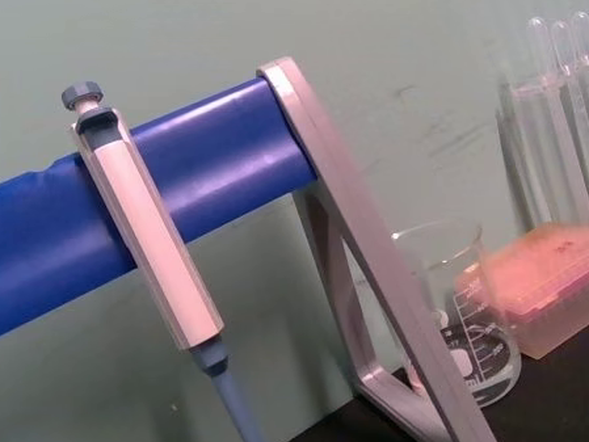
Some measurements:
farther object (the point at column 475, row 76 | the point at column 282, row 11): the point at column 475, row 76
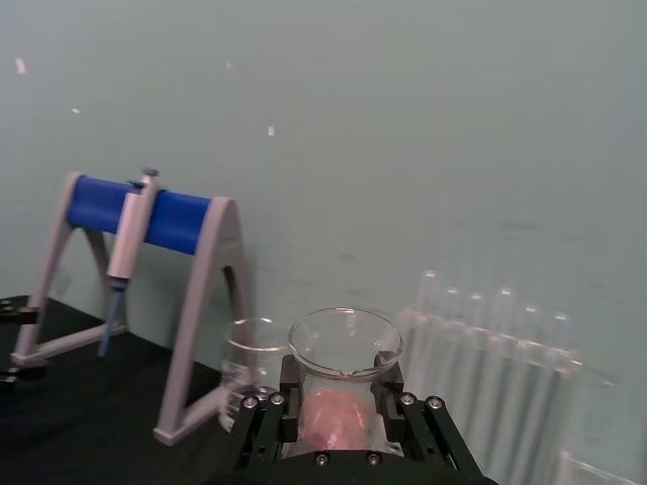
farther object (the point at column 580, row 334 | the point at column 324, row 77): the point at column 324, row 77
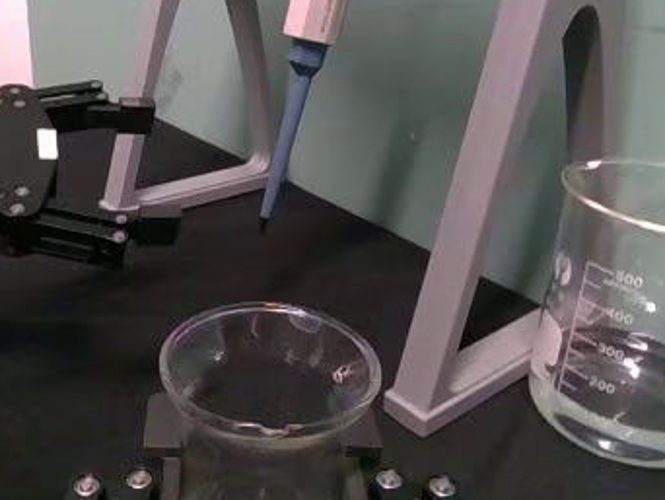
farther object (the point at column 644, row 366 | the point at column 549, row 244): the point at column 549, row 244
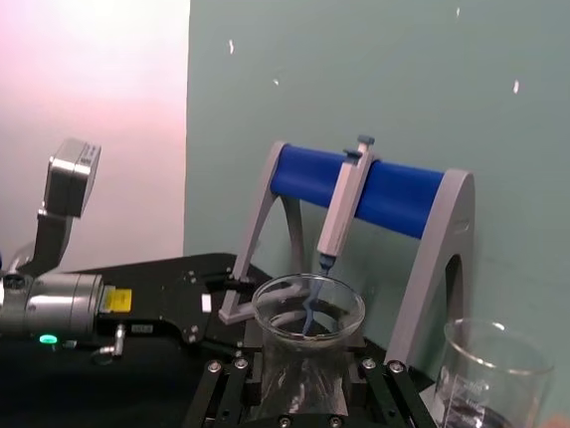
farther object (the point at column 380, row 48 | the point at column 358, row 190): the point at column 380, row 48
